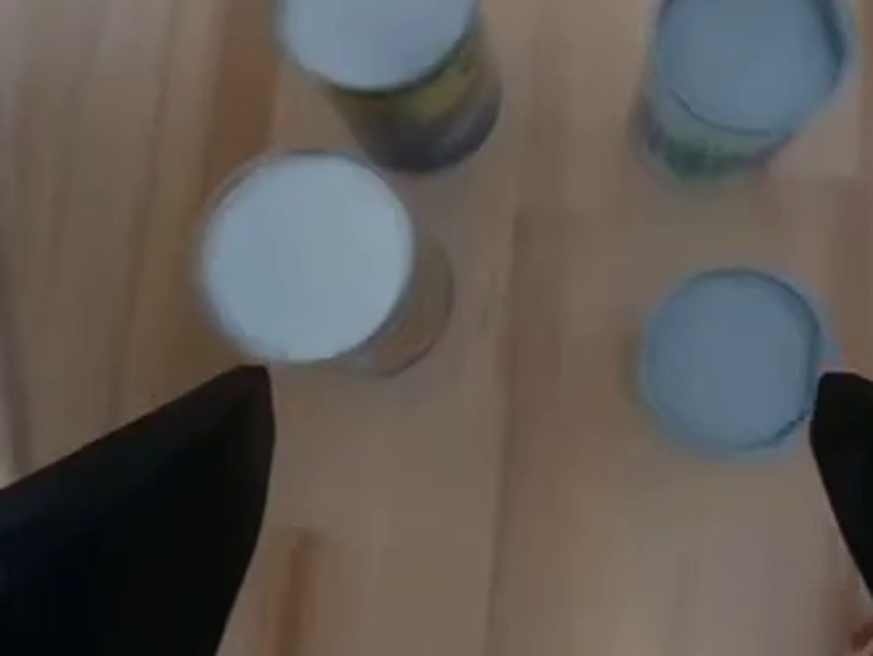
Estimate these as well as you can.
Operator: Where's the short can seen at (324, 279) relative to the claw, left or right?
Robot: To bring the tool in line with the short can seen at (324, 279), nudge it left.
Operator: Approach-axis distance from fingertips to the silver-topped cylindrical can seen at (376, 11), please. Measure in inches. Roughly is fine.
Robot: The gripper's remaining advance to be level with the silver-topped cylindrical can seen at (376, 11) is 7 in.
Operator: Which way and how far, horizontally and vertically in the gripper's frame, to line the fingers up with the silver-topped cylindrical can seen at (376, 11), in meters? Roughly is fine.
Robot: The sideways and vertical offset from the gripper's axis to the silver-topped cylindrical can seen at (376, 11) is 0.04 m to the left and 0.04 m up.
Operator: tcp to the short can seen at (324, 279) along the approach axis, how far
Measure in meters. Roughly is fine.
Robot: Measured along the approach axis, the fingertips are short of the short can seen at (324, 279) by 0.15 m.
